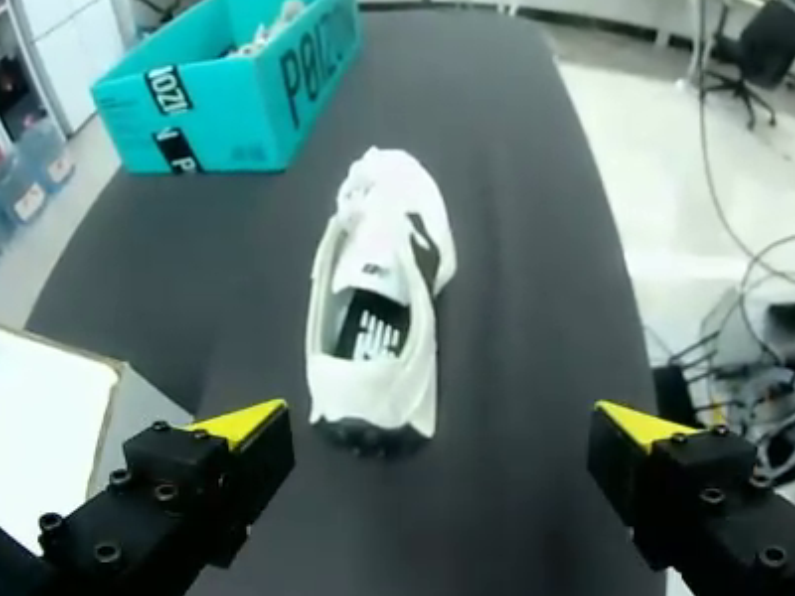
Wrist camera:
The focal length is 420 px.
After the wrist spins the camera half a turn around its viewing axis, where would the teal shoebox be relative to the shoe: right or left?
right

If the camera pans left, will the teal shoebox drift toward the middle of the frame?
yes

